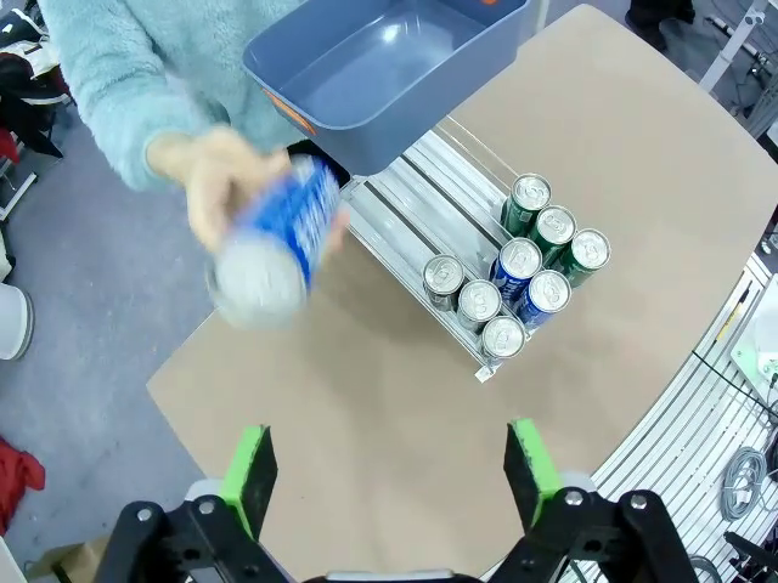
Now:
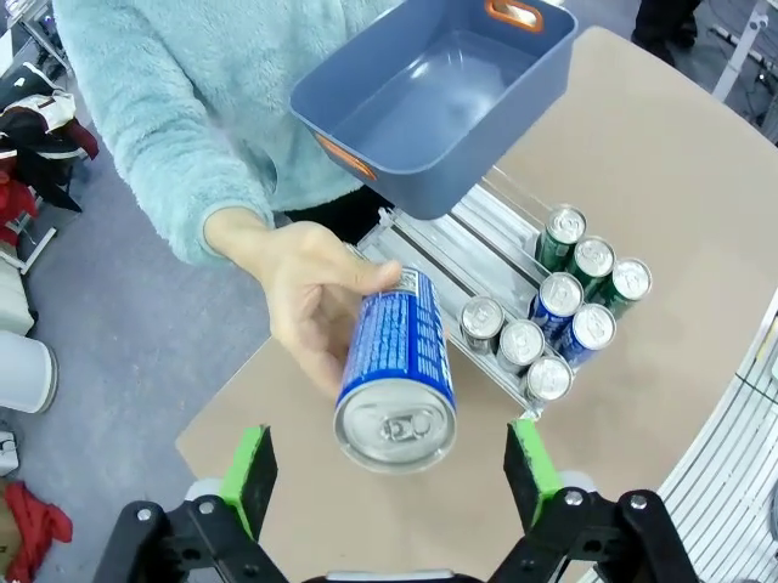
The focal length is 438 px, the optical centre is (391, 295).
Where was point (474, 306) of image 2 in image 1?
[437, 264]
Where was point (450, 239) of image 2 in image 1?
[421, 199]
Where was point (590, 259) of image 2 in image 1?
[551, 227]
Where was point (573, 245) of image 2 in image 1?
[536, 213]
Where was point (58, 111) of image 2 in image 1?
[44, 57]
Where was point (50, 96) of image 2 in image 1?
[37, 42]
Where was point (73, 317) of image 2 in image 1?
[50, 263]
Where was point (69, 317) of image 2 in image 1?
[47, 263]
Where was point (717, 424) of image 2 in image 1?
[672, 399]
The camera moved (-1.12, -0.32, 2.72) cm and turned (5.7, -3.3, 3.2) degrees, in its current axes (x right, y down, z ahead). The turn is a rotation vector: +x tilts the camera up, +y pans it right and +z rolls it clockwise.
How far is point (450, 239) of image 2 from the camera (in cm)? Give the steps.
Same point in image 1: (421, 199)
Lens distortion: small
Corrected for the turn = (421, 199) rotated by (-5.7, 3.3, -3.2) degrees = (442, 241)
Parallax in x = 442 - 450 = -8 px, too small to triangulate
Depth: about 66.9 cm
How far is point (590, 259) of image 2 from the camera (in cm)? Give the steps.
Same point in image 1: (551, 227)
Lens distortion: too large to triangulate
Depth: about 48.3 cm
